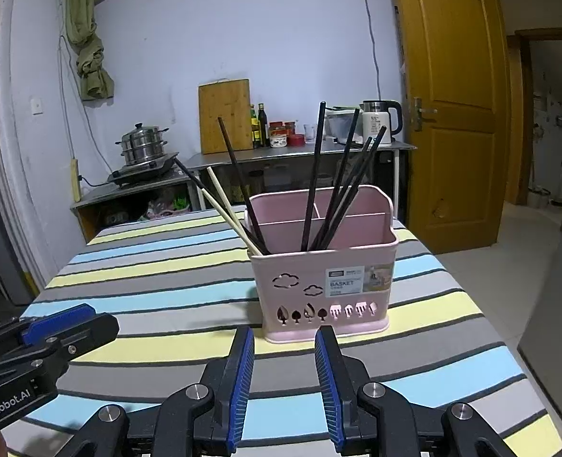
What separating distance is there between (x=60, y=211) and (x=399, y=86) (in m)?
2.140

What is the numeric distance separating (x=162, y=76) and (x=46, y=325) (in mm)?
1848

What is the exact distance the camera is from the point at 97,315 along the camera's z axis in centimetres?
14.8

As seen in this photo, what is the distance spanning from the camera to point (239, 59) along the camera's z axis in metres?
1.570

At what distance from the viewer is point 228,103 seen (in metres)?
1.623

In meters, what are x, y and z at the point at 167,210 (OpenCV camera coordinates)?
(-0.573, -0.100, 1.417)

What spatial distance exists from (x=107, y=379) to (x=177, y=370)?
93 millimetres

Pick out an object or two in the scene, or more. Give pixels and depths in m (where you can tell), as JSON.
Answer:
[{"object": "open wooden door", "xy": [451, 99], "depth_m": 1.360}, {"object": "pink utensil basket", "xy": [322, 285], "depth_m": 0.283}, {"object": "steel counter", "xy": [284, 154], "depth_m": 1.348}, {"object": "kettle", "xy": [380, 123]}, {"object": "cutting board", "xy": [225, 116]}, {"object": "striped table", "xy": [151, 276], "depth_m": 0.475}]

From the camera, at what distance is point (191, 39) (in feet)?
4.884

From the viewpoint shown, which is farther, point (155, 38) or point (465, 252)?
point (465, 252)

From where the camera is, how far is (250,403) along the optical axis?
236 mm

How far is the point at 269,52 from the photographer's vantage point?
1562mm

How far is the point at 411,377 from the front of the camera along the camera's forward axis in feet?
0.786

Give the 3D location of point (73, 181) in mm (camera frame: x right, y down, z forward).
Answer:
(-1132, -293, 1311)

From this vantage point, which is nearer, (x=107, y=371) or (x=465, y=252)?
(x=107, y=371)

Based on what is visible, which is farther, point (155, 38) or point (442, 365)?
point (155, 38)

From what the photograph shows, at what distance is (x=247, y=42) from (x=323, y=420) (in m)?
1.869

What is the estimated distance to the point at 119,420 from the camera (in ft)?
0.181
